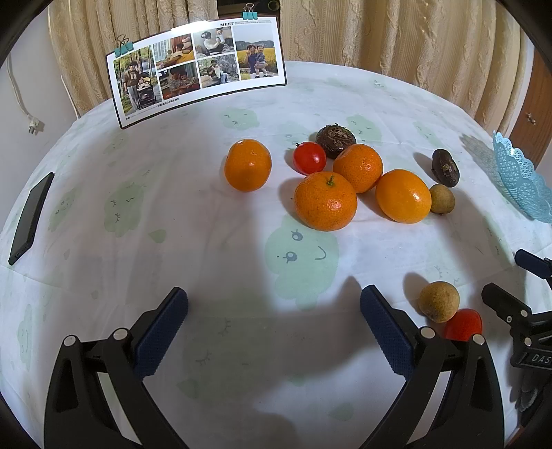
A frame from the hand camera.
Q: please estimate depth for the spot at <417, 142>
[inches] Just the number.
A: 8.5
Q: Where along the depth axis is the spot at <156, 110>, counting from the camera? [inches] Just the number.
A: 10.4
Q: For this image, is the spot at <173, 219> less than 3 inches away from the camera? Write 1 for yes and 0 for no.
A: 0
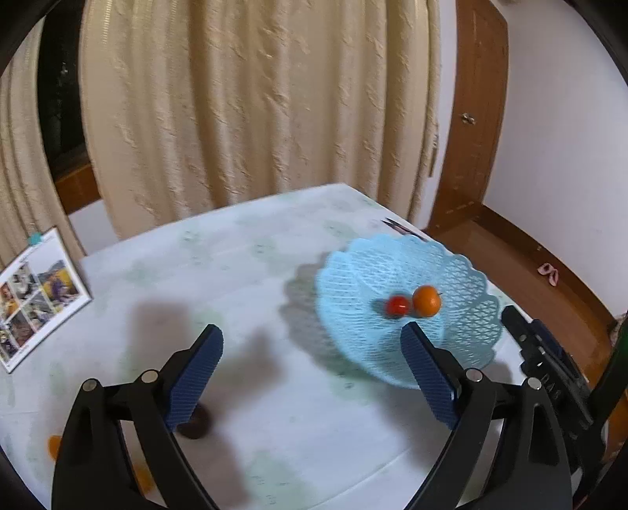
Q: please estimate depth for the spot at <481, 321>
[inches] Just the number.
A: 8.8
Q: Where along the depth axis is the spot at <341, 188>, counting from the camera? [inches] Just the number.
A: 22.1
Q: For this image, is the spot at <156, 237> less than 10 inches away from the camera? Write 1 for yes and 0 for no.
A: 0
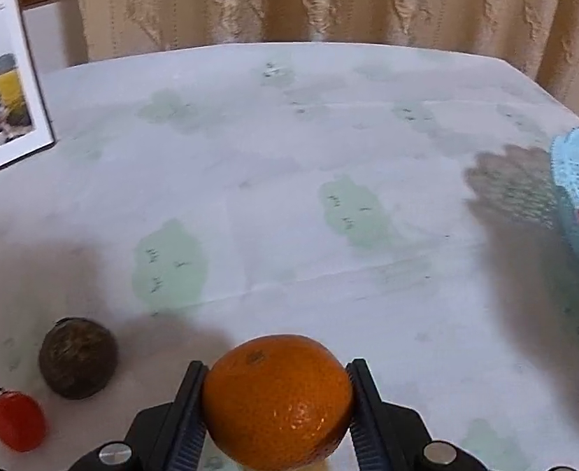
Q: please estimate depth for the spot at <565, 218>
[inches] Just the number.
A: 9.5
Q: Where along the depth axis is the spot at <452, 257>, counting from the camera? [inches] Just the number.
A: 10.2
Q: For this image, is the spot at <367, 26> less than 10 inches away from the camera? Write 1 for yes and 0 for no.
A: 0
